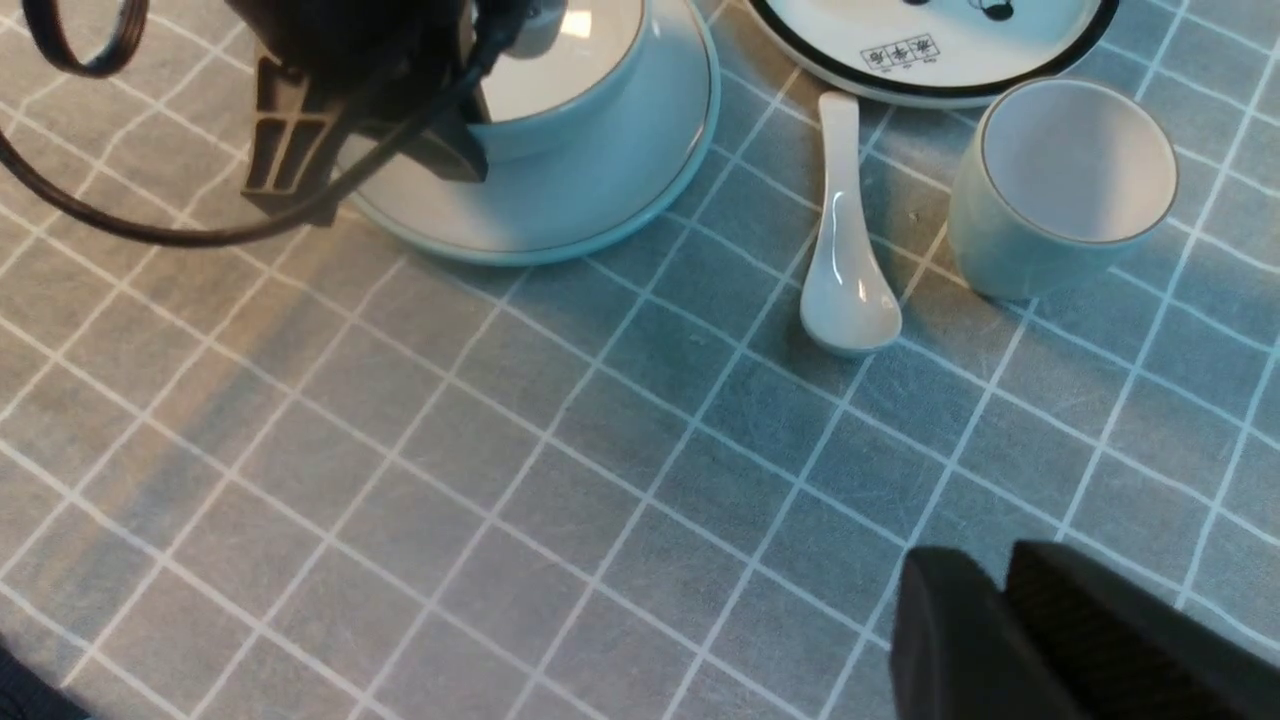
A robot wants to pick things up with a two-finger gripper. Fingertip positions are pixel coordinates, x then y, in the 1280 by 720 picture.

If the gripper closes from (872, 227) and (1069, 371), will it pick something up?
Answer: No

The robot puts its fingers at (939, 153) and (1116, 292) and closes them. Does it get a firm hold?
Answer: Yes

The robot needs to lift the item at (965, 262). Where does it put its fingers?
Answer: [[941, 151], [1133, 279]]

